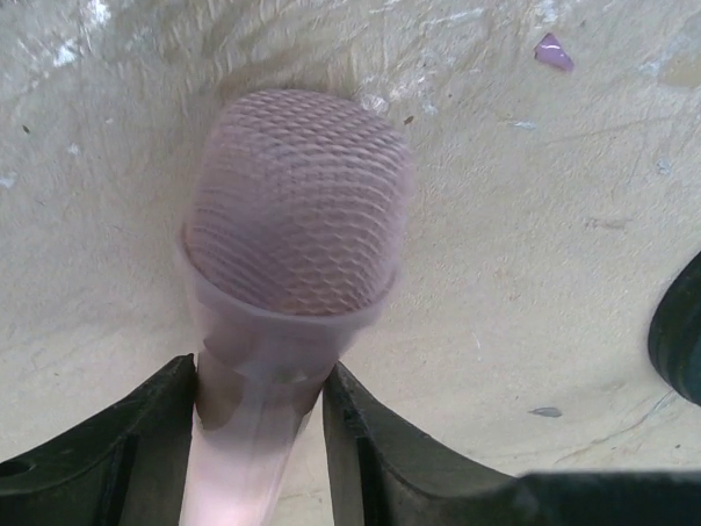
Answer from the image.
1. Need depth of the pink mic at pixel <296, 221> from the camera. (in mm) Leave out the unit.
107
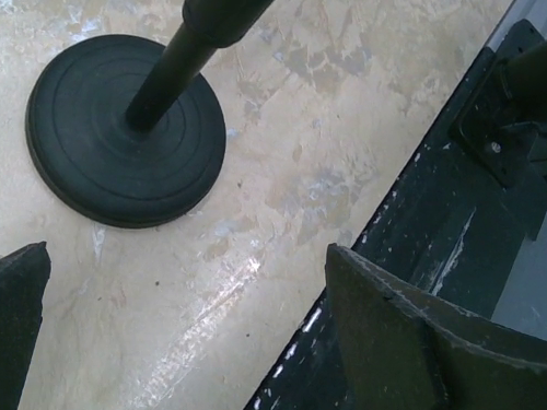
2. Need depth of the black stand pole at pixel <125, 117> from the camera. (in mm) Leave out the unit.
244
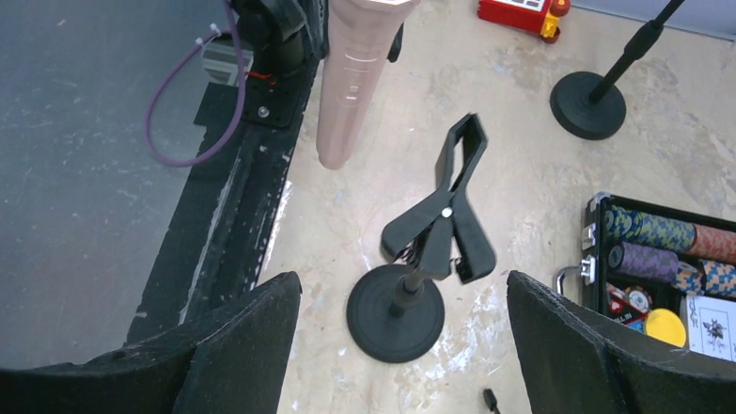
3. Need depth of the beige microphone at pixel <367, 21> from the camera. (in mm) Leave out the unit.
180
